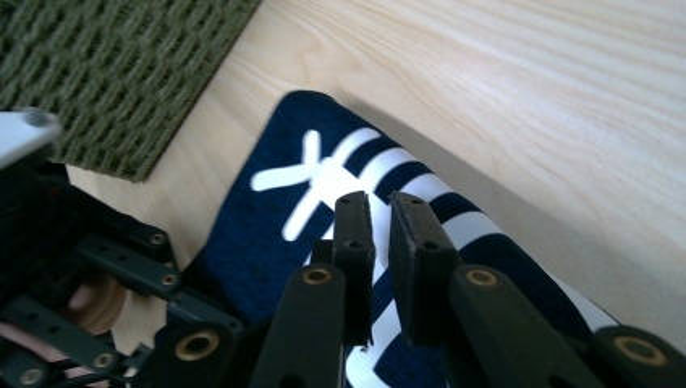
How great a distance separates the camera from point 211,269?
181 millimetres

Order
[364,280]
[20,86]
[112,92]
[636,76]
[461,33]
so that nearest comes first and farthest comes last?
[364,280], [636,76], [461,33], [20,86], [112,92]

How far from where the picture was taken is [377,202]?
11.8 cm

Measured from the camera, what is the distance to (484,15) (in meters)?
0.15

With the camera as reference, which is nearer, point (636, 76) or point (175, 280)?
point (636, 76)

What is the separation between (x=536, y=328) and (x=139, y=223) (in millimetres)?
177

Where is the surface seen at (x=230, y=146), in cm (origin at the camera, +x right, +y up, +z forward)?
(-7.5, 3.3, 23.8)

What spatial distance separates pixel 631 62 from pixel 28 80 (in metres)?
0.30

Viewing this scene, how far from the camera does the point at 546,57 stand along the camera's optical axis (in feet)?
0.45

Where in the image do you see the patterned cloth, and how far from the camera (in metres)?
[324,173], 0.142 metres

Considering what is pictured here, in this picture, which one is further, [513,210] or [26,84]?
[26,84]

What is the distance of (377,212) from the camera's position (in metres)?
0.12

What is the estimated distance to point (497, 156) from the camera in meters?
0.14

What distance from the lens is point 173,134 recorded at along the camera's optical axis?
11.17 inches

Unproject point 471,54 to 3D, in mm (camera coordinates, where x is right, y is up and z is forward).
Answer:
(57, 62, 154)

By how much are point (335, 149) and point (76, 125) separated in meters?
0.21

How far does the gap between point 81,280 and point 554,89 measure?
221mm

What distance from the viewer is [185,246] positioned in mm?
240
